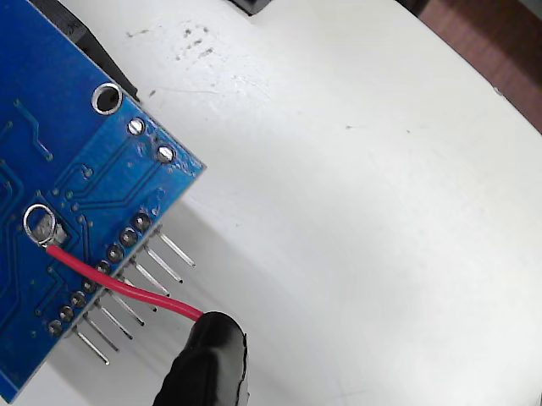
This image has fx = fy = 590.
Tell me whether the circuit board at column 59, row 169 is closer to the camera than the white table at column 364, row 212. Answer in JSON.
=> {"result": true}
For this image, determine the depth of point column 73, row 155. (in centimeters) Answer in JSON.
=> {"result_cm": 10.6}
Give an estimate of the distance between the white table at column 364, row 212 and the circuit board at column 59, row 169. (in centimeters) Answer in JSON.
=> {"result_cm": 8.7}
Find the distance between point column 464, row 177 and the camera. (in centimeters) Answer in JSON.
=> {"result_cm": 16.4}
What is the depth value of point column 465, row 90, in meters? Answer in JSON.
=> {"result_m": 0.166}
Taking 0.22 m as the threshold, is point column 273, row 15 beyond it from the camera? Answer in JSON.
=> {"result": false}
